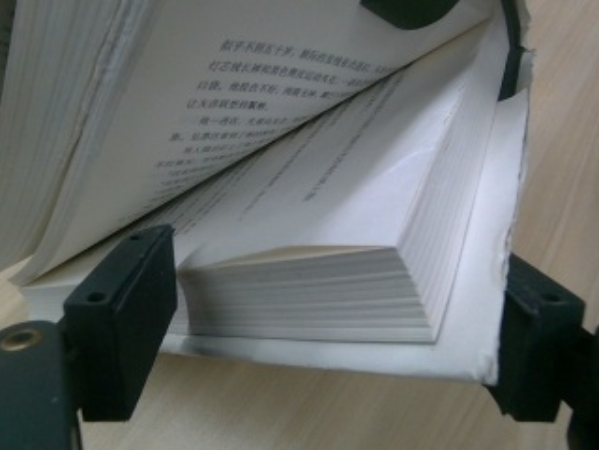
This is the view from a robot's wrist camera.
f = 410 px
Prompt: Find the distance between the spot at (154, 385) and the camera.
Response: 19.3 cm

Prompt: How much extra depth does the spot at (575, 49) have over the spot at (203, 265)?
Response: 24.5 cm

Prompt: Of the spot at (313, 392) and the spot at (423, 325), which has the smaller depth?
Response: the spot at (423, 325)

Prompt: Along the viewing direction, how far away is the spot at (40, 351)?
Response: 5.9 cm

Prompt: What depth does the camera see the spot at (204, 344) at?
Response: 10.7 cm

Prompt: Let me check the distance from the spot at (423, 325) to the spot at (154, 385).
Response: 15.3 cm

